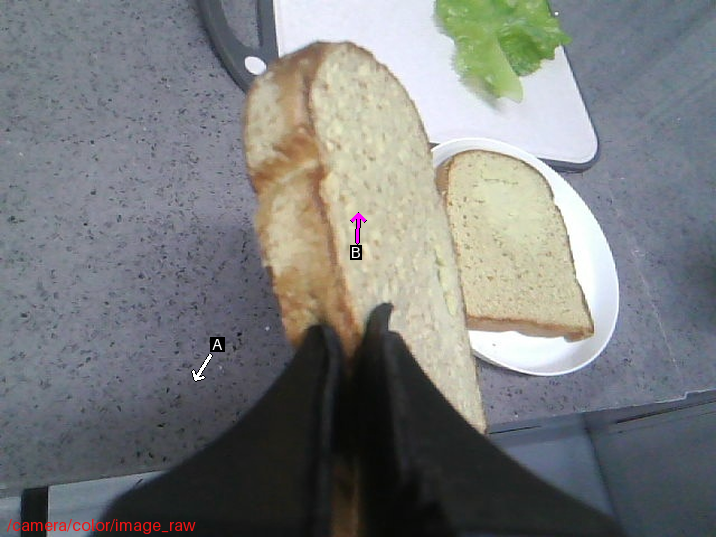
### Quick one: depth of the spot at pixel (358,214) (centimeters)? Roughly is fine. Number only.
13

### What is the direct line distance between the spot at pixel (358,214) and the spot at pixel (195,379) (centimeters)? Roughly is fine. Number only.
19

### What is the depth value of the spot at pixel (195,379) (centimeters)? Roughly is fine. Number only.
28

